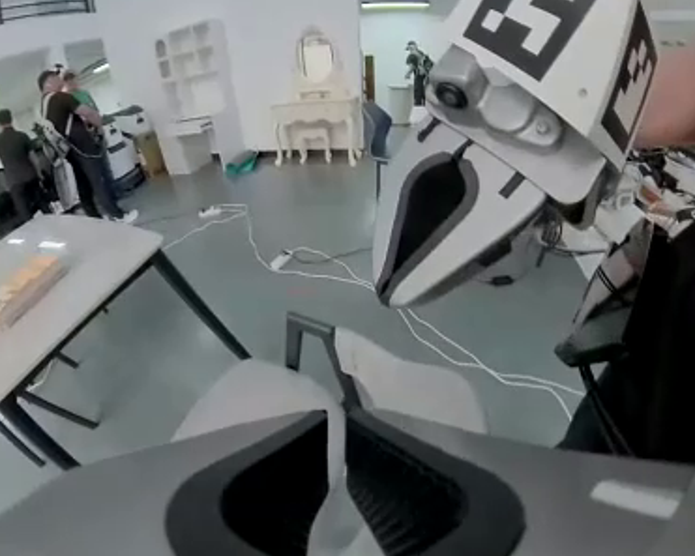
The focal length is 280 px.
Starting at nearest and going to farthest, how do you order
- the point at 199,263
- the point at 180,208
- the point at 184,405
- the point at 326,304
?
the point at 184,405, the point at 326,304, the point at 199,263, the point at 180,208

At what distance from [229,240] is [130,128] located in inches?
116.72

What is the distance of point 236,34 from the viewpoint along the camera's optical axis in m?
2.584

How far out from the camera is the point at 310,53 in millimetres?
2741

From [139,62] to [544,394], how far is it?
527.5cm

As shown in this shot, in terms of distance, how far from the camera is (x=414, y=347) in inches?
49.82

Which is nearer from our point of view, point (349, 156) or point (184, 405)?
point (184, 405)

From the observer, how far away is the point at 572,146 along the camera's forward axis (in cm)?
9.3

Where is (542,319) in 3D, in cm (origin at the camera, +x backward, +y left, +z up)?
(-132.2, -102.2, -21.9)

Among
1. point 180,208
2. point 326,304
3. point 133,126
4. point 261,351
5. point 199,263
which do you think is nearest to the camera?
point 261,351

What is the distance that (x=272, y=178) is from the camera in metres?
2.915

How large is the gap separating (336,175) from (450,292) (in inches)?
76.90

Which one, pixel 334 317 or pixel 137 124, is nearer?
pixel 334 317

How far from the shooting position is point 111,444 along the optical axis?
876 mm

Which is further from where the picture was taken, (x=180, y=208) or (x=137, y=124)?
(x=137, y=124)

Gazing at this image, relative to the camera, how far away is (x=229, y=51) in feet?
8.920

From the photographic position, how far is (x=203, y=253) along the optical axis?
1.914 metres

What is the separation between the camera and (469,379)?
3.674 ft

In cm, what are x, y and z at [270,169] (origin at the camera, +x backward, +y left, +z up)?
(-315.9, 90.8, 129.7)

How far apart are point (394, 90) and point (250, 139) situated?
288.8 centimetres

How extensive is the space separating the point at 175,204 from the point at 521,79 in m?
3.198

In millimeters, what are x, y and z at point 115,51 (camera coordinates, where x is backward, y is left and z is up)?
(-2562, 3235, 3200)

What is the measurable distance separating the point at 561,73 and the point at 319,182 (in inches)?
112.49
